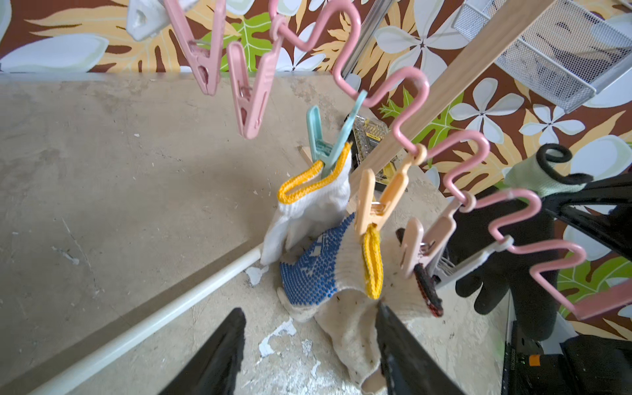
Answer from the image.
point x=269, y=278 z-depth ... 275 millimeters
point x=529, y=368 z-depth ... 383 millimeters
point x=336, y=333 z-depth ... 251 millimeters
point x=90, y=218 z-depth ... 221 millimeters
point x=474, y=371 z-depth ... 357 millimeters
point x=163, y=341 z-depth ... 202 millimeters
